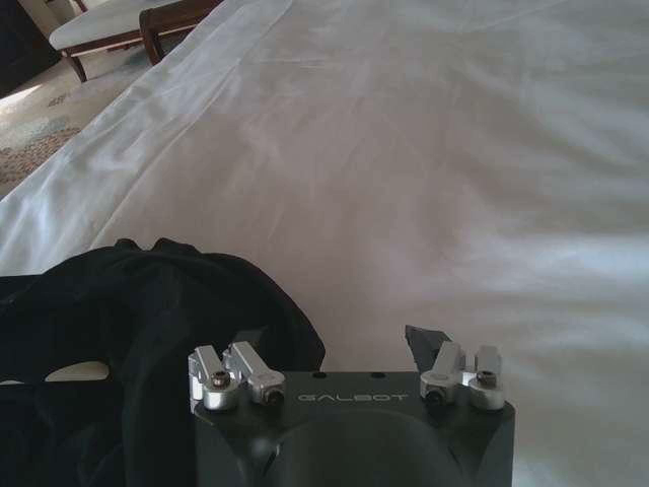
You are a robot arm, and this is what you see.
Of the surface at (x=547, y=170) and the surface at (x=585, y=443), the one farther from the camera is the surface at (x=547, y=170).
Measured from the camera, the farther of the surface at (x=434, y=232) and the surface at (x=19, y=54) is the surface at (x=19, y=54).
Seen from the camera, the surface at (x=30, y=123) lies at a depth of 294.9 centimeters.
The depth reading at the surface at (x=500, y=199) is 28.9 centimeters.
